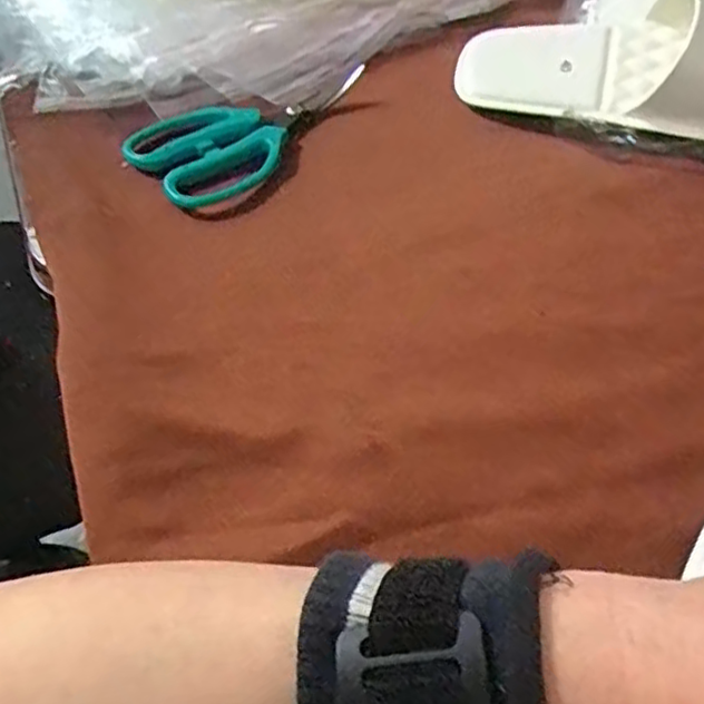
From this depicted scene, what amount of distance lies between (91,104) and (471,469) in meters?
0.336

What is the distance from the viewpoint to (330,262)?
14.35 inches

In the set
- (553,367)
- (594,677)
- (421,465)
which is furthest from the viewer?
(553,367)

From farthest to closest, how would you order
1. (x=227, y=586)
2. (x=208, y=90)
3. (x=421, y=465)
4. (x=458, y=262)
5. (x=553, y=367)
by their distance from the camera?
(x=208, y=90), (x=458, y=262), (x=553, y=367), (x=421, y=465), (x=227, y=586)

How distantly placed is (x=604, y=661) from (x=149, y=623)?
0.113 metres

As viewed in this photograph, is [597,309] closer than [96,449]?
No

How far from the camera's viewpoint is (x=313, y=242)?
1.224 ft

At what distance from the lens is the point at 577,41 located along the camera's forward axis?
44.9cm

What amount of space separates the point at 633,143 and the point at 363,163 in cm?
15.5

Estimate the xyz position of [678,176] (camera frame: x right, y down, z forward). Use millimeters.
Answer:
(180, -96, 400)

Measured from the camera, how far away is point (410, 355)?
0.326 m

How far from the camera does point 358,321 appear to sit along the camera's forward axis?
1.116ft

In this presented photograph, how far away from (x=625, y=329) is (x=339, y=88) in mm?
240

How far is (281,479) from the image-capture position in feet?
0.924

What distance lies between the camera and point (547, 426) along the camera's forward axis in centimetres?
30.1

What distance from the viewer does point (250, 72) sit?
1.472 ft

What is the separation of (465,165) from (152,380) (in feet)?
0.736

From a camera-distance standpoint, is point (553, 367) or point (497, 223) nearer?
point (553, 367)

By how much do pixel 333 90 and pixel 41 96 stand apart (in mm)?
185

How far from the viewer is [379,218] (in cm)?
38.7

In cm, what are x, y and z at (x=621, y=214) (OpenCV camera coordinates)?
(14.4, -7.4, 39.0)

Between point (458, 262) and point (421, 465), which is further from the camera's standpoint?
point (458, 262)

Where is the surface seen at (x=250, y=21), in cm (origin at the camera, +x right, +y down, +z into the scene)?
(-6.5, -21.1, 46.6)
